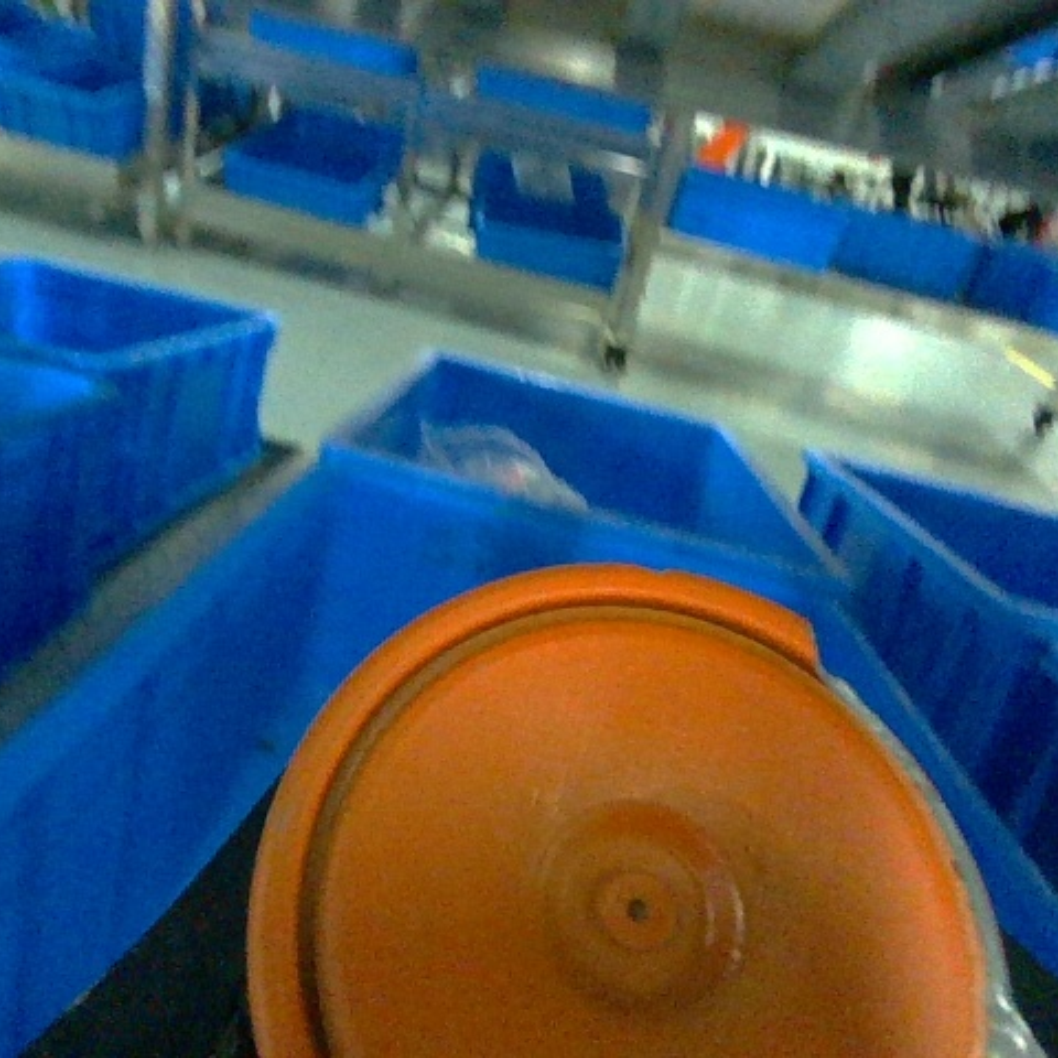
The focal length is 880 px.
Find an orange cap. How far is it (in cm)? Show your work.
Position in the image: (583, 787)
Endpoints: (272, 812), (931, 812)
Size in the image = 931 − 272 = 659 px
True size ≈ 4.7 cm
Depth = focal length × true size / size in the image = 880 × 4.7 / 659 = 6.3 cm
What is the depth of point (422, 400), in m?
0.881
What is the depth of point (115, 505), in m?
0.675
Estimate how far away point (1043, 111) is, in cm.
68.0
